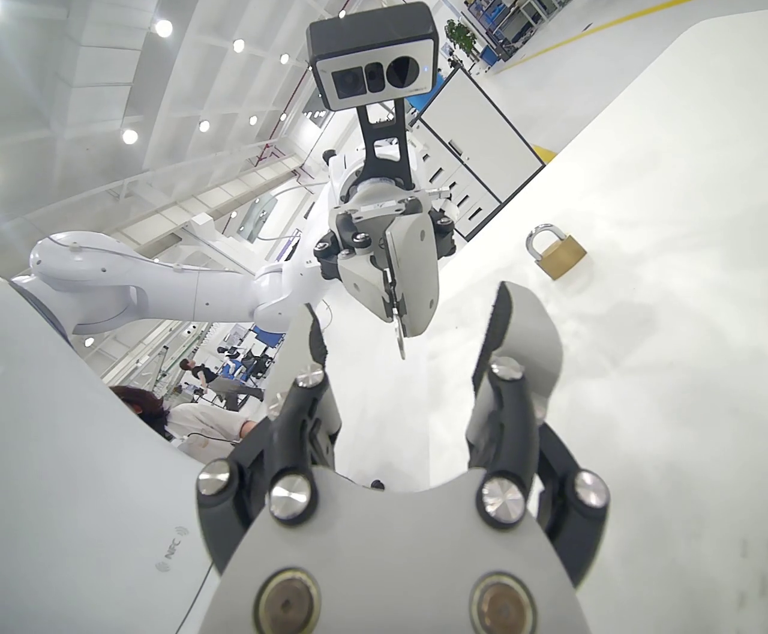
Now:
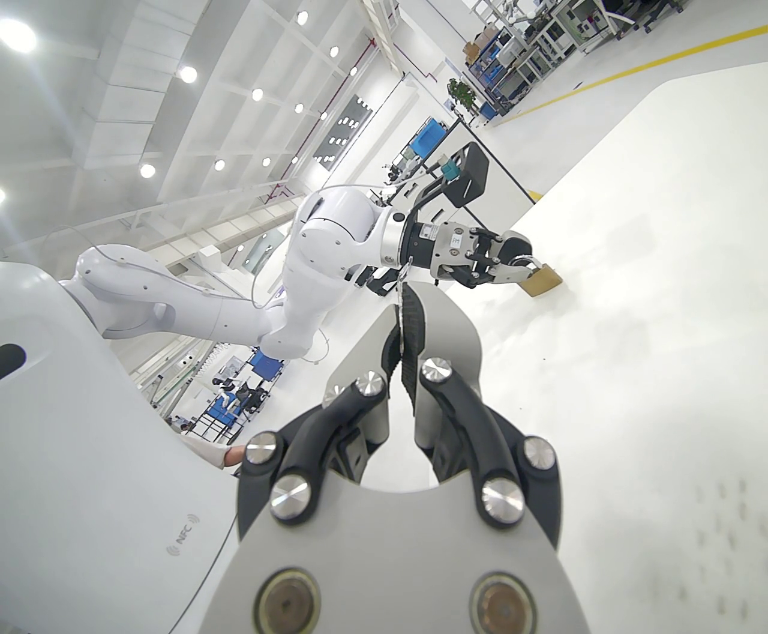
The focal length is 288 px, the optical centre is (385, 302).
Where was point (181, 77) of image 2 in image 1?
[156, 32]
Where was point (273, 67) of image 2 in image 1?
[255, 13]
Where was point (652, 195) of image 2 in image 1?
[690, 160]
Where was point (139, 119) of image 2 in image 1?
[116, 80]
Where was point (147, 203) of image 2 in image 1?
[133, 172]
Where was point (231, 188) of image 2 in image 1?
[218, 151]
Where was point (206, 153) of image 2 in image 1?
[189, 113]
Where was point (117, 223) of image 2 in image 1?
[104, 195]
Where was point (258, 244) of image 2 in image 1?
[251, 210]
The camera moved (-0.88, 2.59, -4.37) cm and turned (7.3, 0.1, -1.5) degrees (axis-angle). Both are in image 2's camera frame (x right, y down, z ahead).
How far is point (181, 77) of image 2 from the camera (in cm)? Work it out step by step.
Same point in image 1: (156, 32)
Lens distortion: too large to triangulate
Depth by eye ≈ 281.8 cm
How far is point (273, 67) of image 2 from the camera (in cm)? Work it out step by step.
Same point in image 1: (255, 13)
Lens distortion: too large to triangulate
Depth by eye ≈ 391.3 cm
